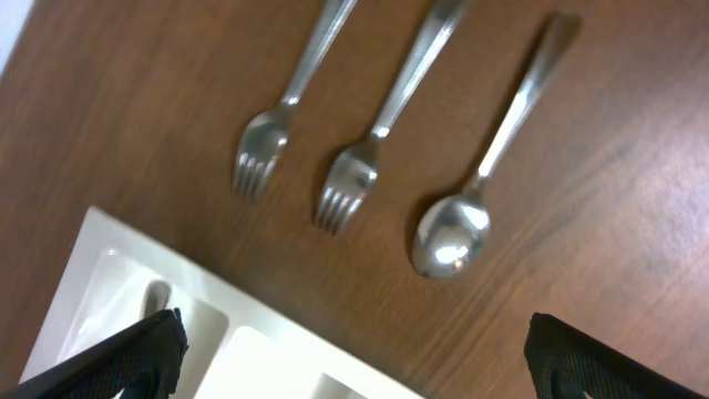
In the tool frame, what's the up/down move from the current aim to the thin metal handle near [338, 18]?
[A] down by 8.1 cm
[B] up by 8.1 cm
-> [B]
In the tool frame, what's the up/down move from the current aim to the spoon handle near [562, 28]?
[A] up by 7.5 cm
[B] down by 7.5 cm
-> [A]
Forward gap along the approach axis between gripper tips and the thin metal handle near [338, 18]?
[A] 19.7 cm
[B] 42.6 cm
-> [A]
By how much should the gripper move forward to bring its tips level with the spoon handle near [562, 28]?
[A] 17.4 cm
[B] 37.9 cm
-> [A]
Is the gripper to the left of the spoon handle near [562, 28] in the image?
[A] Yes
[B] No
-> [A]
